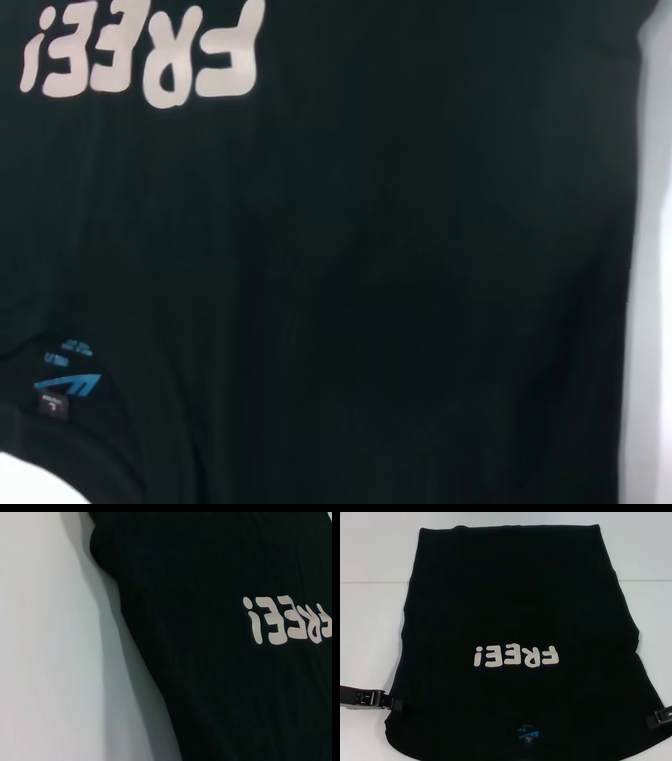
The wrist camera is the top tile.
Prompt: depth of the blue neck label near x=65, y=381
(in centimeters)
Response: about 31.9 centimeters

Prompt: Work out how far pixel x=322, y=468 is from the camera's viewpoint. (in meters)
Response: about 0.242 meters

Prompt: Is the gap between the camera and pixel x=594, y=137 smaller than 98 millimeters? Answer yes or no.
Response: no

